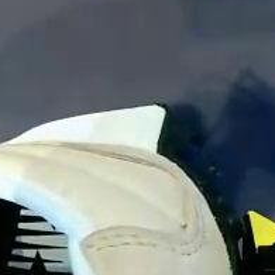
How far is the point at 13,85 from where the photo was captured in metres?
0.390

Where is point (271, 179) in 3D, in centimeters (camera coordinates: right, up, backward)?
(18.4, -6.3, -38.4)

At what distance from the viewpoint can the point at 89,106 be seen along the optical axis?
38.8 centimetres

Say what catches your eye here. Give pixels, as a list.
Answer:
- heel collar (148, 251)

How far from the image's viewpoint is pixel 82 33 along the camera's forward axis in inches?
15.20

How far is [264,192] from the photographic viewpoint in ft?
1.263

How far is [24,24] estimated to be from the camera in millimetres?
388

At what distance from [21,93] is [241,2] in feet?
1.113

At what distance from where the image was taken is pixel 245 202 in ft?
1.266

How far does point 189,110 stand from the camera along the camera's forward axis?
0.385m

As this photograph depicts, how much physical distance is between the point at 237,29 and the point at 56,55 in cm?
25.5

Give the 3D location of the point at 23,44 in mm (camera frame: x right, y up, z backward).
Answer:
(-169, 123, -388)

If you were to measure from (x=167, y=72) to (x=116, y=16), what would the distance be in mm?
106

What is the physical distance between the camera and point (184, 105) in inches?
15.15

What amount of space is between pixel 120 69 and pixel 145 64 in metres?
0.034
